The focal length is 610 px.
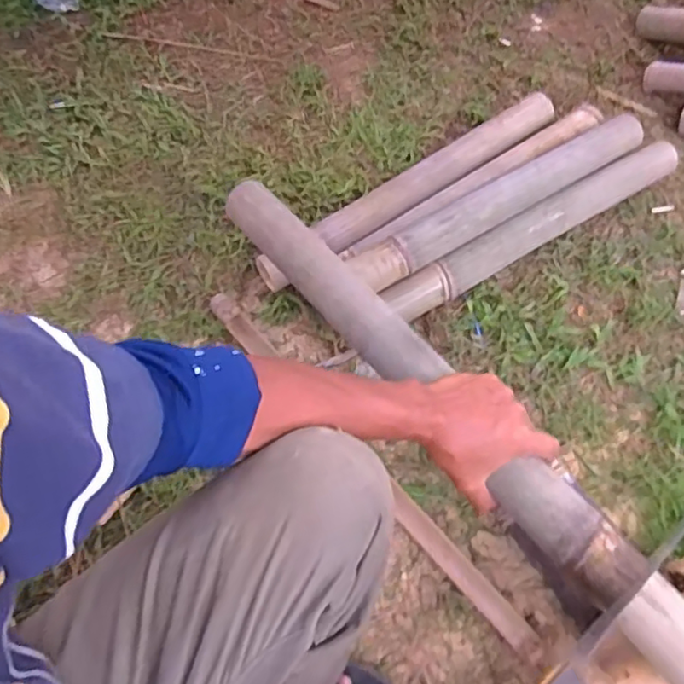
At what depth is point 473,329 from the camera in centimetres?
92.6

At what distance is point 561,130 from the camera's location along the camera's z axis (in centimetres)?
101.9

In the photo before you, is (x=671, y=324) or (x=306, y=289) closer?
(x=306, y=289)

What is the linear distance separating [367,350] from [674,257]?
0.610 metres

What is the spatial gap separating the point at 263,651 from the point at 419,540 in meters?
0.385

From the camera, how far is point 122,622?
449mm

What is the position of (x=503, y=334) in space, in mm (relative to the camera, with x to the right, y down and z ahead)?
(247, -13, 910)

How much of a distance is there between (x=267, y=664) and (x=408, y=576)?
1.267 feet

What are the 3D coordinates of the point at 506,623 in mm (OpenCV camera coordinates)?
(193, 325, 725)

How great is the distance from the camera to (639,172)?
3.210 ft

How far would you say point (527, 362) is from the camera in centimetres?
89.0

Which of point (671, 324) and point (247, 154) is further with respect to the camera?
point (247, 154)

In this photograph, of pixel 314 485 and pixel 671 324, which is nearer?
pixel 314 485

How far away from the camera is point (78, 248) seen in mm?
1054

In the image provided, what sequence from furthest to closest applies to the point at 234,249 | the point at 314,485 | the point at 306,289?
the point at 234,249 > the point at 306,289 > the point at 314,485

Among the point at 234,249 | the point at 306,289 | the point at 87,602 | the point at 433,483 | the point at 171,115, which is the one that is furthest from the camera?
the point at 171,115

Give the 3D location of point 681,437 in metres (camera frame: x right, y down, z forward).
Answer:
(0.460, 0.128, 0.803)

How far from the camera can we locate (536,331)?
905 millimetres

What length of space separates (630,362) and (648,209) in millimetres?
296

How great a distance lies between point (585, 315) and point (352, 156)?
495 millimetres

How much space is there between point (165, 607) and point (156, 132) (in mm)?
959

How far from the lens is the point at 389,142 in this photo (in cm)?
110.0

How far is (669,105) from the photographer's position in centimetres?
114.1
